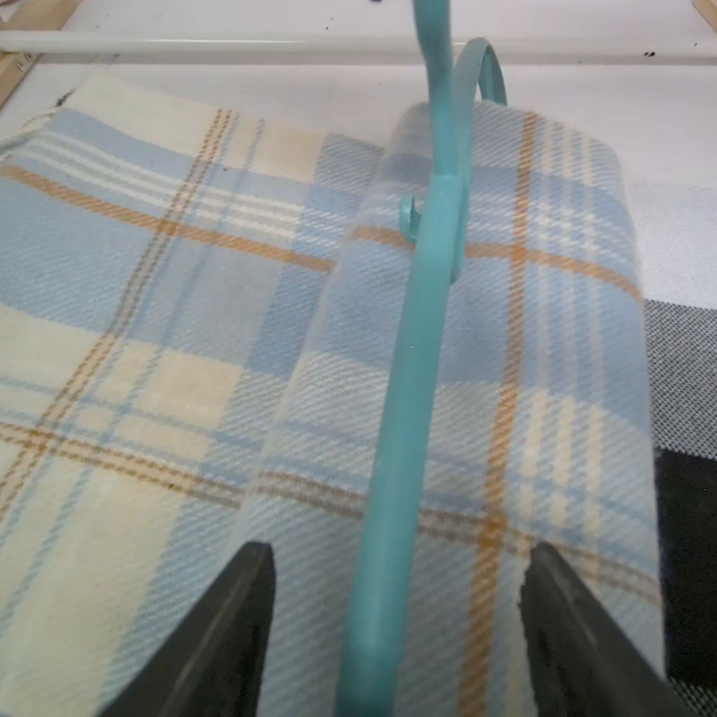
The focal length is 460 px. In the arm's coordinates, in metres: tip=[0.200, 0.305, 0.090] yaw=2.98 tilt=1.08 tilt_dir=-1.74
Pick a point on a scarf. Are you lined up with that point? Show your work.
Scarf: at (510, 337)
Where the gripper would land if lowered vertically: (392, 567)
Gap right in the picture ≈ 0.042 m
Gap up in the picture ≈ 0.073 m
Picture right, in the arm's axes = (cos(yaw), sin(yaw)) = (cos(2.98), sin(2.98)) = (-0.987, 0.161)
Picture up, in the arm's axes = (-sin(yaw), cos(yaw)) = (-0.161, -0.987)
Move = gap right × picture right + gap up × picture up = 0.042 × (-0.987, 0.161) + 0.073 × (-0.161, -0.987) = (-0.053, -0.065) m
Goal = tip + move = (0.200, 0.305) + (-0.053, -0.065) = (0.147, 0.240) m
Distance to move = √((-0.053)² + (-0.065)²) = 0.084 m
Lined up (within 0.02 m)? 0.084 ≥ 0.02, so no
